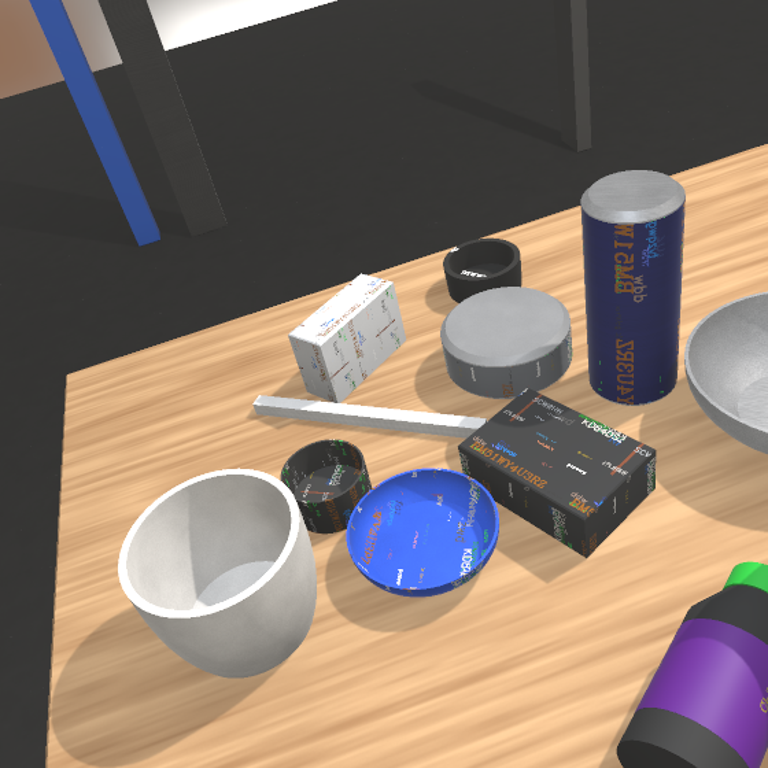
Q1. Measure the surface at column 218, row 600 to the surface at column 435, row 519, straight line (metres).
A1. 0.126 m

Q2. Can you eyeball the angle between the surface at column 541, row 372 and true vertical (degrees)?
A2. 0°

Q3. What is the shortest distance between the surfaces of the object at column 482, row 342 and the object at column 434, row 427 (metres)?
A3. 0.024 m

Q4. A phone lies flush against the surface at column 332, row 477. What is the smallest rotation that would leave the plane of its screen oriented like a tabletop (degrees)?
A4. 0°

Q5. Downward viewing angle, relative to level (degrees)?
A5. 39°

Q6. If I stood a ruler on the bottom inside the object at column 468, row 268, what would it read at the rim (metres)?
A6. 0.020 m

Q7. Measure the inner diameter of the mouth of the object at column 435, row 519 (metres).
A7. 0.079 m

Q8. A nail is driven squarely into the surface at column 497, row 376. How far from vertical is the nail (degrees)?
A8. 90°

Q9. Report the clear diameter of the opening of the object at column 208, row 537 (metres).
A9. 0.081 m

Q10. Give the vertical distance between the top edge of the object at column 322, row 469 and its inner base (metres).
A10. 0.021 m

